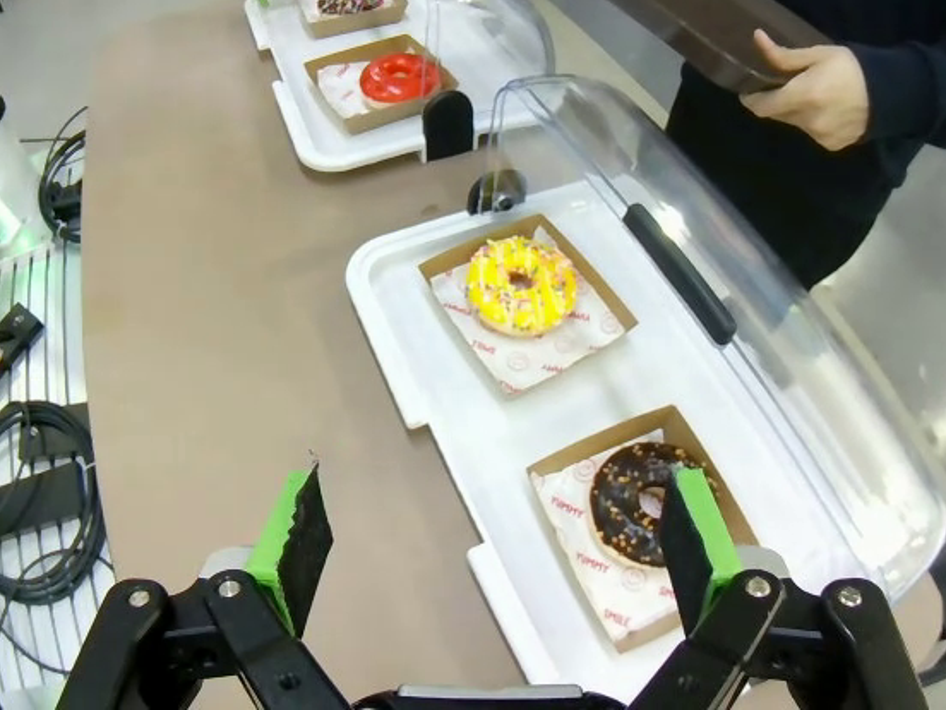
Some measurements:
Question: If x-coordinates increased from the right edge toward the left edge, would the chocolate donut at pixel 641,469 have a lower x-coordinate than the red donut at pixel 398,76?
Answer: Yes.

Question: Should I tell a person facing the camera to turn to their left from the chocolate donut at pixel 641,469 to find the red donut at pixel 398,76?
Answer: No.

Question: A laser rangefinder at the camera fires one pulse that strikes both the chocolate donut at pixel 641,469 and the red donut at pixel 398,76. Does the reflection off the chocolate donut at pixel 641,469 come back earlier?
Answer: Yes.

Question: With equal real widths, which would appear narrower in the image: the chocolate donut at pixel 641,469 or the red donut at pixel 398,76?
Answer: The red donut.

